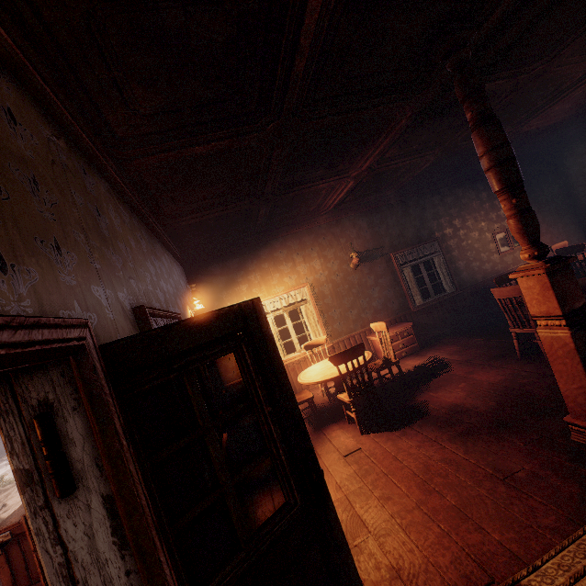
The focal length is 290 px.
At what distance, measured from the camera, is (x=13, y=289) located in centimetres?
101

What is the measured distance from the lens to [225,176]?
3851 mm

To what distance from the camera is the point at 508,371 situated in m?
4.48

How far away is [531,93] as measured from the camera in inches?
185

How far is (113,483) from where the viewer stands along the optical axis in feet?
3.51

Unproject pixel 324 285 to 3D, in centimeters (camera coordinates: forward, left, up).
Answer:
(743, -81, 20)

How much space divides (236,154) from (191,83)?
1.18 metres

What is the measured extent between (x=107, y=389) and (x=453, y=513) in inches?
111

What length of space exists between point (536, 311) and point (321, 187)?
393 centimetres

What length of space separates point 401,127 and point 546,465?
14.1 ft

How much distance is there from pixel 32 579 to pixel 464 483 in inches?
192

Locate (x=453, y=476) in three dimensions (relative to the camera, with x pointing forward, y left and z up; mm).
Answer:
(2833, -1547, -1763)

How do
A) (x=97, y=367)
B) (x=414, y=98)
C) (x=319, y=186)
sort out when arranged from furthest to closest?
(x=319, y=186)
(x=414, y=98)
(x=97, y=367)

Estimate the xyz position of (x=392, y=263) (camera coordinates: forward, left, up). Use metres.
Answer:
(7.87, -2.68, 0.81)

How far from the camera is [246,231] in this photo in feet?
21.6

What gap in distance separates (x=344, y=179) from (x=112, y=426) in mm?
5412

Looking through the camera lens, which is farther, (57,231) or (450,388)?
(450,388)

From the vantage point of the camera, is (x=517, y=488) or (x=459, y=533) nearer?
(x=459, y=533)

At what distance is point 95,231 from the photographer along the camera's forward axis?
2.00 meters

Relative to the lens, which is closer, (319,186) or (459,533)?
(459,533)

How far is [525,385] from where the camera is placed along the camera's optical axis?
3934mm

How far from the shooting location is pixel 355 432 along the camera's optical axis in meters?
4.32

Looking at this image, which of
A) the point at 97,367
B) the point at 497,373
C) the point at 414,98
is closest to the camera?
the point at 97,367
